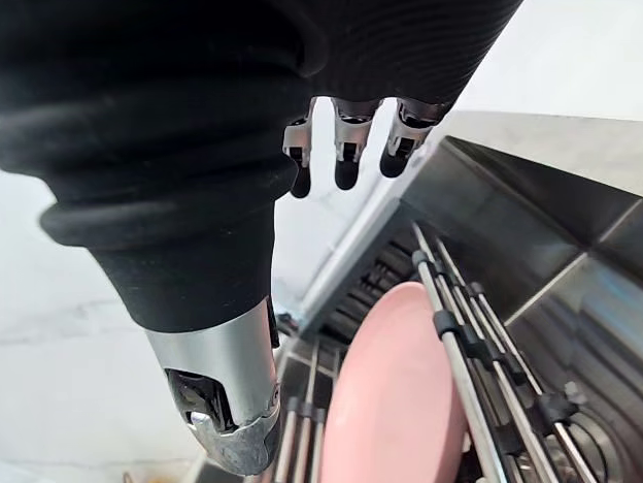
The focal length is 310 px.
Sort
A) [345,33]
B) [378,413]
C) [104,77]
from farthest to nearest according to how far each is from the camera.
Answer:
[378,413], [345,33], [104,77]

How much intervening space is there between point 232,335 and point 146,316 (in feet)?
0.057

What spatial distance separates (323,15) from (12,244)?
0.631m

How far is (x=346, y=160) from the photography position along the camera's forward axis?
187mm

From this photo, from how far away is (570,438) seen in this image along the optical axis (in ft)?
0.291

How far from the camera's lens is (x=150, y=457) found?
69.4 cm

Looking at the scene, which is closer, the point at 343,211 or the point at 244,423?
the point at 244,423

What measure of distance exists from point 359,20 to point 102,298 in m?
0.604

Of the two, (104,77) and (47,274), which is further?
(47,274)

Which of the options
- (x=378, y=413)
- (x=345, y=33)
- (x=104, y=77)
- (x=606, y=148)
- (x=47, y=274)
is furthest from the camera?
(x=47, y=274)

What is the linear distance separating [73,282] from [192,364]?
573 millimetres

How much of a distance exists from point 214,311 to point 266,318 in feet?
0.048

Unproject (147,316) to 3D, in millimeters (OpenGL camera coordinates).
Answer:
(-35, -15, -61)

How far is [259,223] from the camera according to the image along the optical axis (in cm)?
6.2

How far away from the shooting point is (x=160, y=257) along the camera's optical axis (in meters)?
0.054

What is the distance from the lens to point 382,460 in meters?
0.232

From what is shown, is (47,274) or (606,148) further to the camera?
(47,274)

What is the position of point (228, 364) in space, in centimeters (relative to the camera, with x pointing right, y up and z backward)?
(-2.0, -2.7, -6.6)

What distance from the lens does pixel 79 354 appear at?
1.824 feet

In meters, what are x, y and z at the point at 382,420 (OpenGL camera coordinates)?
(0.051, -0.148, -0.252)

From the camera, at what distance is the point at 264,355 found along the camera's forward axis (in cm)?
7.2

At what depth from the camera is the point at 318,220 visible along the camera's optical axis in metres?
0.495

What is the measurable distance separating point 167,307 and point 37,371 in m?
0.770
